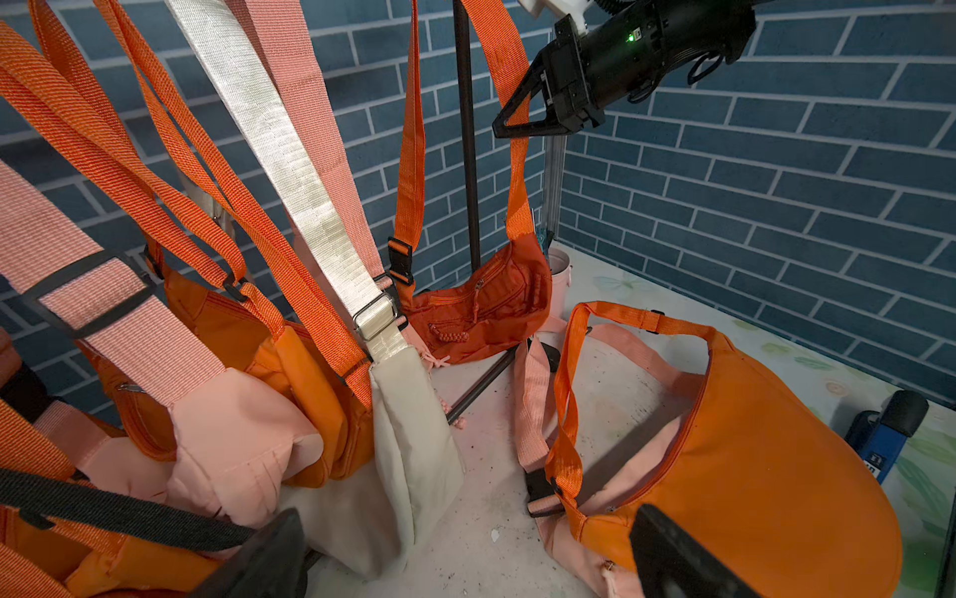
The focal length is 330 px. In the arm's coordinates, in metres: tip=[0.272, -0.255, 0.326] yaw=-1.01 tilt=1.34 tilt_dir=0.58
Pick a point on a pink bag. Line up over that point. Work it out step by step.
Pink bag: pixel (647, 465)
Going straight down, the gripper lands: below the picture
Gap right in the picture ≈ 0.169 m
Gap up in the picture ≈ 0.134 m
Picture right, in the arm's axes = (cos(yaw), sin(yaw)) = (cos(-1.01), sin(-1.01)) = (0.532, -0.847)
Picture up, in the arm's axes = (-sin(yaw), cos(yaw)) = (0.847, 0.532)
Move = gap right × picture right + gap up × picture up = 0.169 × (0.532, -0.847) + 0.134 × (0.847, 0.532) = (0.203, -0.072) m
Goal = tip + move = (0.272, -0.255) + (0.203, -0.072) = (0.475, -0.327) m
Distance to move = √(0.203² + (-0.072)²) = 0.215 m
Already lined up (within 0.02 m)? 0.215 ≥ 0.02, so no
